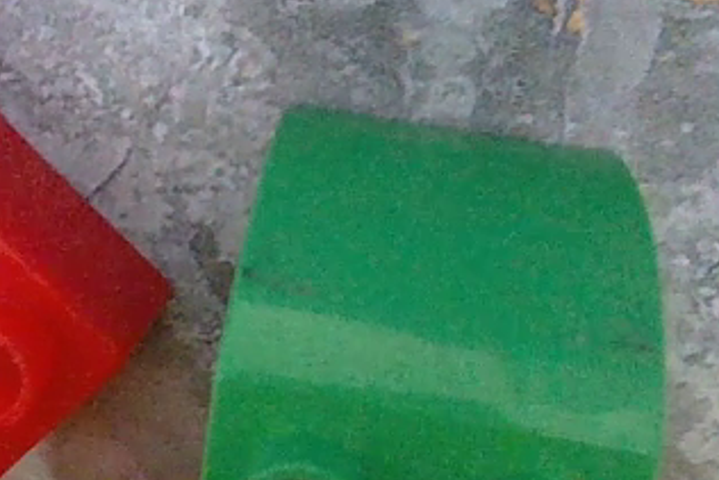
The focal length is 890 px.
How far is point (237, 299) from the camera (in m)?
0.065
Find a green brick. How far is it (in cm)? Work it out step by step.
Position in the image: (437, 417)
Edges: (224, 339), (663, 403)
Size in the image = sqrt((663 - 224)^2 + (403 - 339)^2) = 444 px
Actual size ≈ 3.1 cm
Distance = focal length * actual size / size in the image = 890 * 3.1 / 444 = 6.2 cm
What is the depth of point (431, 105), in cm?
8.4
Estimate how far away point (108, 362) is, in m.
0.078
